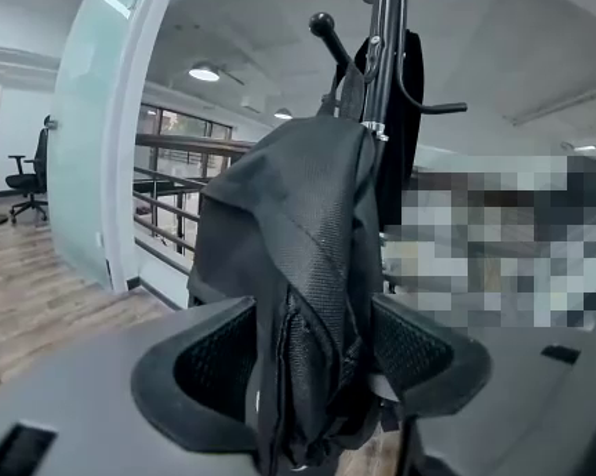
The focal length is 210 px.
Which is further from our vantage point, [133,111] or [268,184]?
[133,111]

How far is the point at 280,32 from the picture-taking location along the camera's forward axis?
7.695ft

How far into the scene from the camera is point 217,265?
0.589 ft

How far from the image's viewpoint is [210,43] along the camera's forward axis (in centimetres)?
257.8

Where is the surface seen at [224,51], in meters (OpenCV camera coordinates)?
(-1.464, -3.336, 2.817)

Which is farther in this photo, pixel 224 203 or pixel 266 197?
pixel 224 203

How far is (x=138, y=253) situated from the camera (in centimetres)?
140.0

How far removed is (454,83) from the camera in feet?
8.908

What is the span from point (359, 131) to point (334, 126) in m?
0.019

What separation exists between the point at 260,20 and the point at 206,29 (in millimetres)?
1023

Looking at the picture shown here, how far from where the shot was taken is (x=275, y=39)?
2.521 m

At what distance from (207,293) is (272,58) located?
14.689ft

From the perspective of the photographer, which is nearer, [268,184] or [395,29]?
[268,184]

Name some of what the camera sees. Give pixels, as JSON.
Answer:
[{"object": "bag", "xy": [305, 262]}]

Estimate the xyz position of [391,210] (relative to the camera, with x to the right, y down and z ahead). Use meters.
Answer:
(0.129, -0.036, 0.270)

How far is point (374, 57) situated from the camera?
181mm

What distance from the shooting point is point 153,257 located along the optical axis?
4.547ft

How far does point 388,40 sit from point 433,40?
12.492ft
